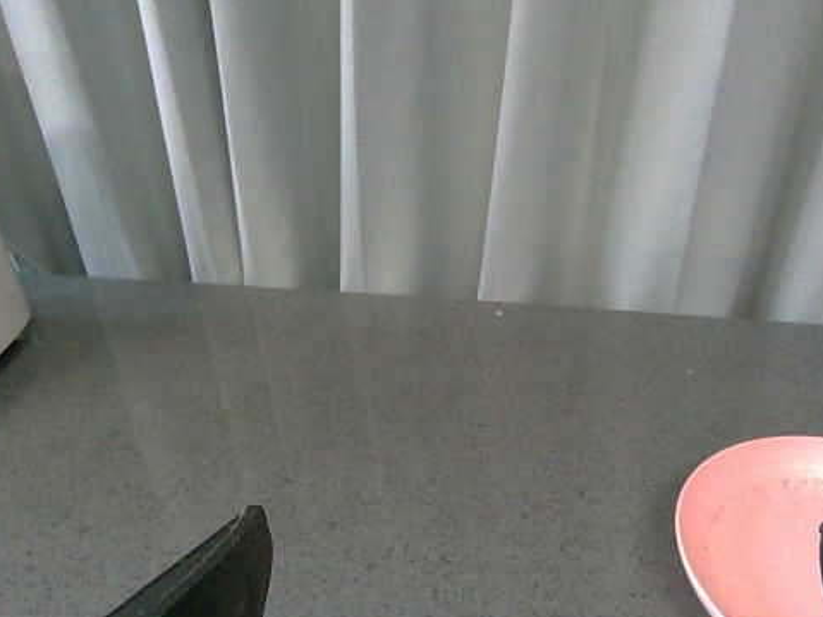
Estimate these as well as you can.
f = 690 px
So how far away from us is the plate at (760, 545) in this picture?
42.6 cm.
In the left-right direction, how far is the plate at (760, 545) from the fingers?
16.9 cm right.
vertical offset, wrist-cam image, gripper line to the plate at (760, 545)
22.7 cm down.
